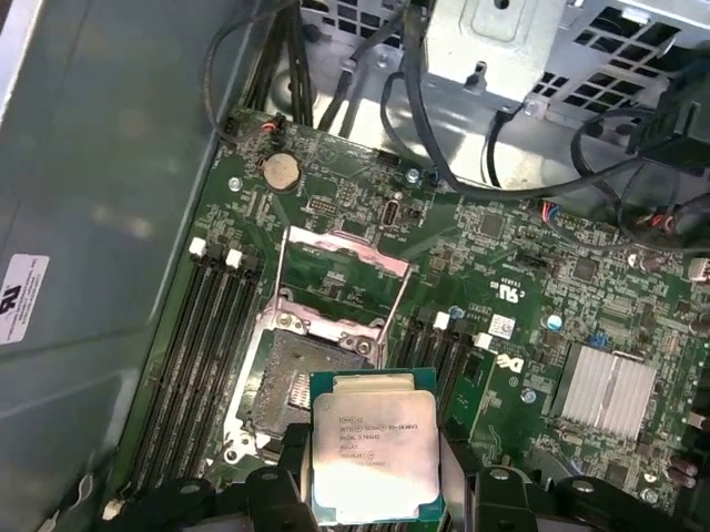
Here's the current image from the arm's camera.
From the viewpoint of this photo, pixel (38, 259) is 14 cm away.
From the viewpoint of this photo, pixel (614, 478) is 25 cm away.
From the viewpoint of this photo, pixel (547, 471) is 20 cm away.
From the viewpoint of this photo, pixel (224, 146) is 25 cm away.
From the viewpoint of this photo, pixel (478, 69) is 17 cm away.
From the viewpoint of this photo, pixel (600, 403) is 24 cm away.
